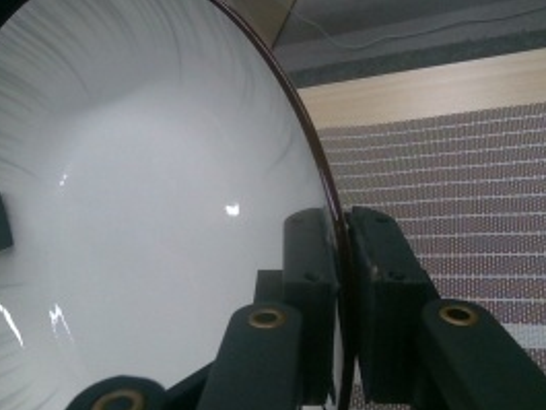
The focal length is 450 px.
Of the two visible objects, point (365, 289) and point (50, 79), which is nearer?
point (365, 289)

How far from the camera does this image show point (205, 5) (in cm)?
11.7

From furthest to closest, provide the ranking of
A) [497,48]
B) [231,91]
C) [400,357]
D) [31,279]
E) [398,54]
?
1. [398,54]
2. [497,48]
3. [31,279]
4. [231,91]
5. [400,357]

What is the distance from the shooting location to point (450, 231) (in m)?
0.245

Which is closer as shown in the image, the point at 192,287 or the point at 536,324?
the point at 192,287

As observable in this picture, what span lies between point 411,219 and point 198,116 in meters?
0.155

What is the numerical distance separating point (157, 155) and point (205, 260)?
43 millimetres

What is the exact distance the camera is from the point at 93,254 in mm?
183

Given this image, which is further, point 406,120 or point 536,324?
point 406,120

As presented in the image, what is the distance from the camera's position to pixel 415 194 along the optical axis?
0.891 ft

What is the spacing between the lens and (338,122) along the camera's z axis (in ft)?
1.132

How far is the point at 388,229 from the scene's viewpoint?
0.298 ft

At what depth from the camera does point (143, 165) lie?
0.173m

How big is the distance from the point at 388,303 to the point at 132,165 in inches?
5.07

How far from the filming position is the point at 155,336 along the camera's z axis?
0.172 metres

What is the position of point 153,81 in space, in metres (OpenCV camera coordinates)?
(-0.042, -0.044, 0.161)

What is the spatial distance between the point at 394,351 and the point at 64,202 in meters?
0.156

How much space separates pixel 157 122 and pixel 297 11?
2.108 metres

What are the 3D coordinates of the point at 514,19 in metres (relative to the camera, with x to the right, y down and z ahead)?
(0.820, -0.630, 1.484)

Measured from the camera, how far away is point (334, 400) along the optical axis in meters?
0.082

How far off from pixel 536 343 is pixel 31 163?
227mm

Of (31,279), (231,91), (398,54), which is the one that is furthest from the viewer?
(398,54)

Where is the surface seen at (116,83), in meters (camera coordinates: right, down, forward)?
(-0.057, -0.045, 0.168)
